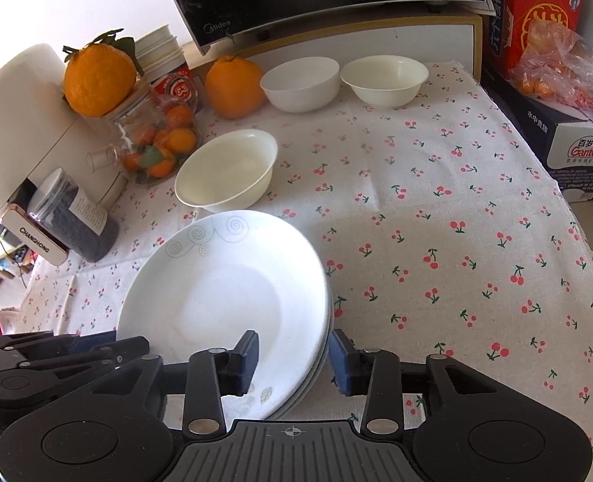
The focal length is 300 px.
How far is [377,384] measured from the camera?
0.072 metres

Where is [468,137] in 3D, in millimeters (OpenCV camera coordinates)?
(197, -123, 298)

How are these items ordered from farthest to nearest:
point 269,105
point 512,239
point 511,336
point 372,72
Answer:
point 269,105
point 372,72
point 512,239
point 511,336

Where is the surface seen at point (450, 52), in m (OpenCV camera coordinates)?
(0.270, -0.339, 0.415)

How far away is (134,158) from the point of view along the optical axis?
372 mm

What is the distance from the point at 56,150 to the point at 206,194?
0.757 feet

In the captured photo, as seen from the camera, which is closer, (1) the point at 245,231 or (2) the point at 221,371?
(2) the point at 221,371

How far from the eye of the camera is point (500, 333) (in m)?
0.180

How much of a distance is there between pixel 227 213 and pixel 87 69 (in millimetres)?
268

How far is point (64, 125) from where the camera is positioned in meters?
0.304

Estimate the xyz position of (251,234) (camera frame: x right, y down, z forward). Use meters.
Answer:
(-0.032, -0.005, 0.220)

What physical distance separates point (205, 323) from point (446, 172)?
263 millimetres

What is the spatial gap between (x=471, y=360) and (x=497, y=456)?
0.552 ft

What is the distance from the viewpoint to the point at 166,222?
0.342 meters

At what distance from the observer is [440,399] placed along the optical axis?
2.35 inches

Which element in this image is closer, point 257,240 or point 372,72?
point 257,240

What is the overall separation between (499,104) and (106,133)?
31.63 inches

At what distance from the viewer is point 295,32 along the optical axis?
41.7 cm

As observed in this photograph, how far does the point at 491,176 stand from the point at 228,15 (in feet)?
1.304

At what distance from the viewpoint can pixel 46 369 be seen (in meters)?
0.118

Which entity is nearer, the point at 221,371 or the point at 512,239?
the point at 221,371

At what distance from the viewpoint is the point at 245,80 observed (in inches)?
15.21

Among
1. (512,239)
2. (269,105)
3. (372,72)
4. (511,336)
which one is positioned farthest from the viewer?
(269,105)
